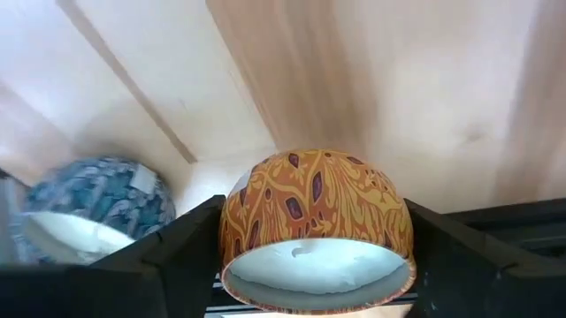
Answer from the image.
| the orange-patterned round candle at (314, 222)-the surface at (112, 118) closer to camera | The orange-patterned round candle at (314, 222) |
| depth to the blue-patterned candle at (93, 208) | 11 cm |
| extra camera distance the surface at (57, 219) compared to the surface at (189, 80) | 2 cm |
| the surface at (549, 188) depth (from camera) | 13 cm |
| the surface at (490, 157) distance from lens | 12 cm |
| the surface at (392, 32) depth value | 9 cm |
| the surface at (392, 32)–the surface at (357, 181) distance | 5 cm |
